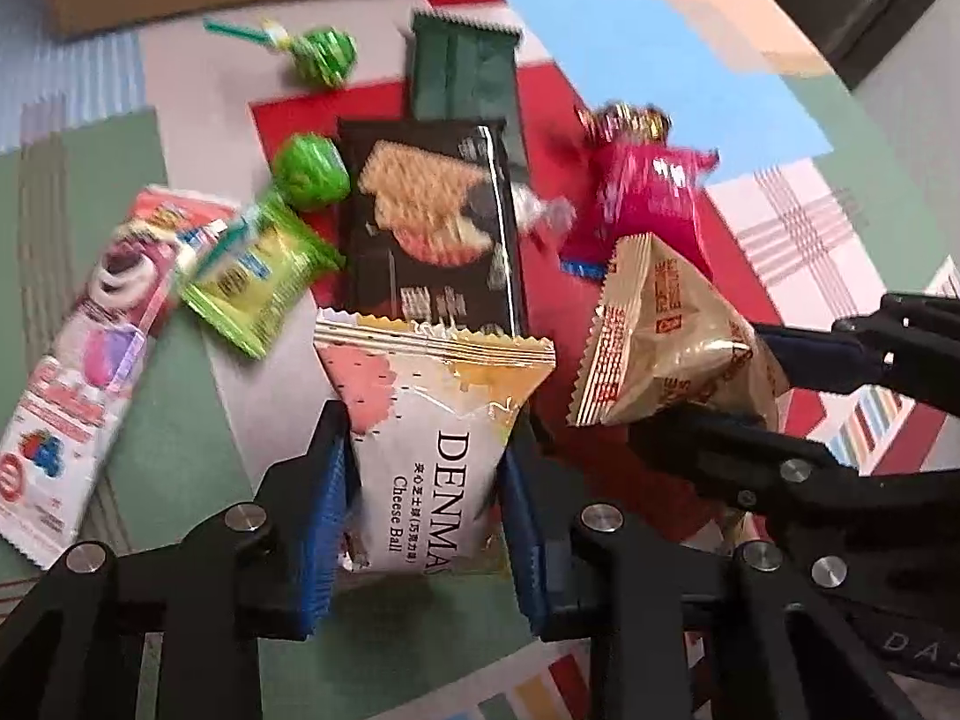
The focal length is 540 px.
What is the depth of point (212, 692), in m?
0.044
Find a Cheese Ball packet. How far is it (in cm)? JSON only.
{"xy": [435, 398], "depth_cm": 10.6}
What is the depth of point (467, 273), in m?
0.163
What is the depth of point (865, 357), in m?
0.114
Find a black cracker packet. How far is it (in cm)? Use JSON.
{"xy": [426, 215], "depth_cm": 16.9}
